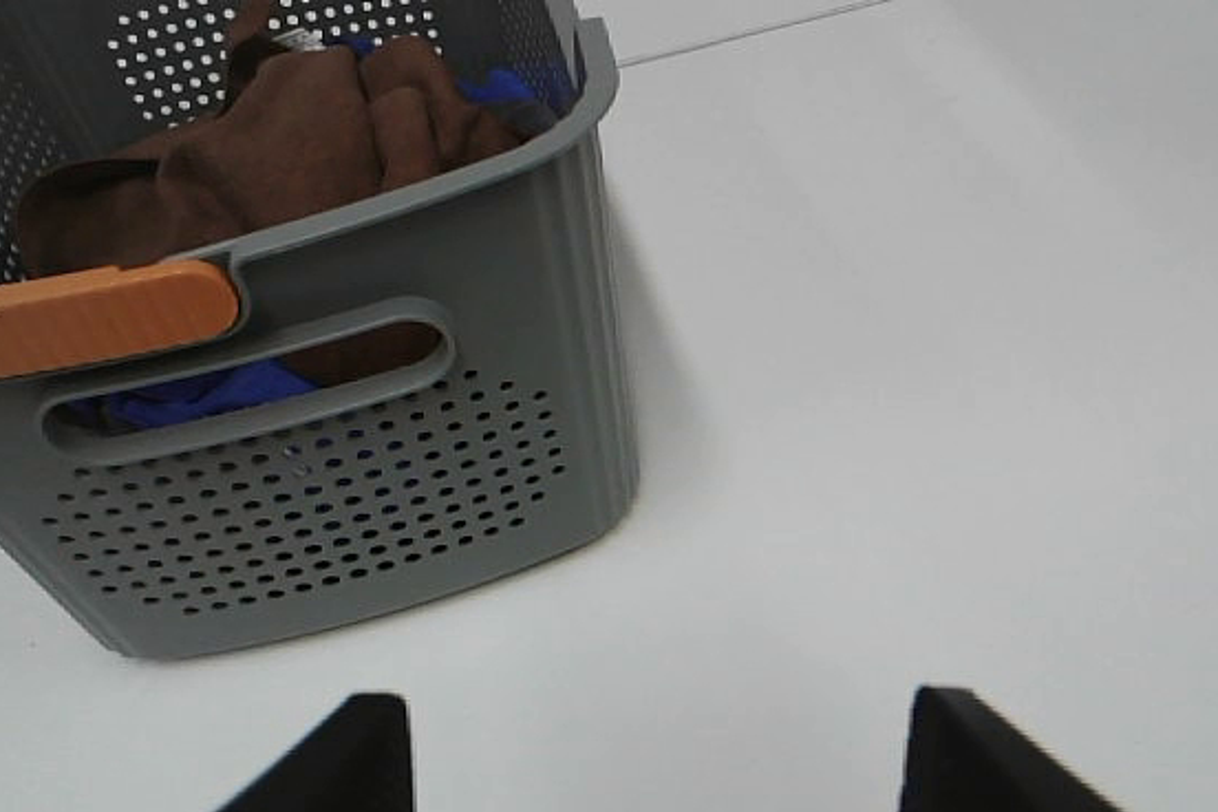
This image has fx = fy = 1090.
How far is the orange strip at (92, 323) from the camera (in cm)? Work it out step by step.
True size ≈ 2.5 cm
Edge pixels: (84, 272), (100, 365)
Size in the image = sqrt((100 - 84)^2 + (365 - 272)^2) = 94 px
Depth = focal length * true size / size in the image = 1090 * 2.5 / 94 = 29.0 cm
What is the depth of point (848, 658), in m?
0.409
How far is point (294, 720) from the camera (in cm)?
41.6
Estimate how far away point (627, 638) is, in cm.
42.5
